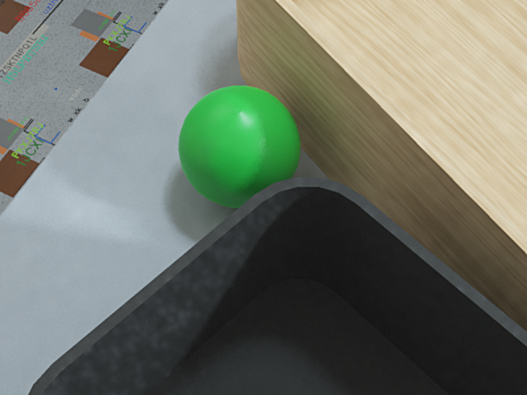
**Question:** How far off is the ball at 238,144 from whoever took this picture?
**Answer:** Around 342 millimeters.

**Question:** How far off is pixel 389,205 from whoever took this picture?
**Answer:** Around 355 millimeters.

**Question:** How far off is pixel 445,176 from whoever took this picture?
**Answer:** Around 301 millimeters.

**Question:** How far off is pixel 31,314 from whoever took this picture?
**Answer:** Around 358 millimeters.

